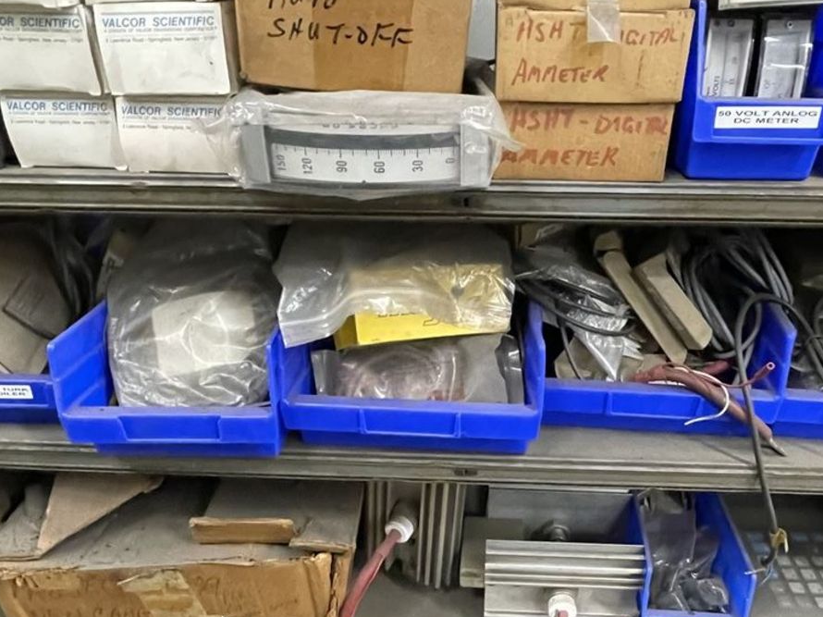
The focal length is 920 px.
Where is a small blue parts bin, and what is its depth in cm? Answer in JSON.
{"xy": [417, 414], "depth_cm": 66.5}
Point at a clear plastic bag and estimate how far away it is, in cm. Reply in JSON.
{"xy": [367, 140], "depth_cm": 55.7}
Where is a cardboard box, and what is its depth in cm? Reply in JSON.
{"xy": [183, 576], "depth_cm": 73.6}
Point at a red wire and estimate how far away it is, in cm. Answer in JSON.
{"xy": [359, 598], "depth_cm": 79.6}
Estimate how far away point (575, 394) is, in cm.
70.8
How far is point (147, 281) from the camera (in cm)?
71.3
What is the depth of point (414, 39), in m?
0.574
